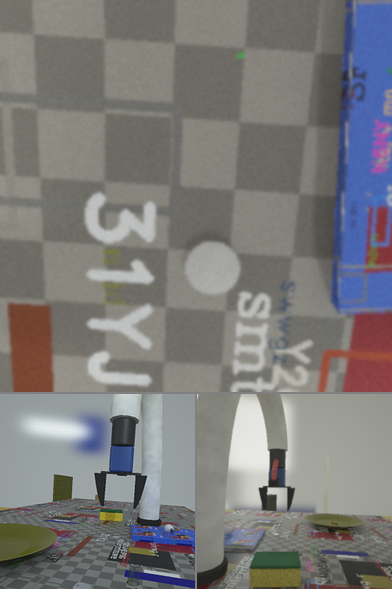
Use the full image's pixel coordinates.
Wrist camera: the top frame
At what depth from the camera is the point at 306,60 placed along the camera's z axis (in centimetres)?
16.4

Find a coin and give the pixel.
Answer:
(212, 268)

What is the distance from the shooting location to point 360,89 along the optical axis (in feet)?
0.500

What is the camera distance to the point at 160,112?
16.8 centimetres

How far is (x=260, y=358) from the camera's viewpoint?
0.177m

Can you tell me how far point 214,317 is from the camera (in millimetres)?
176
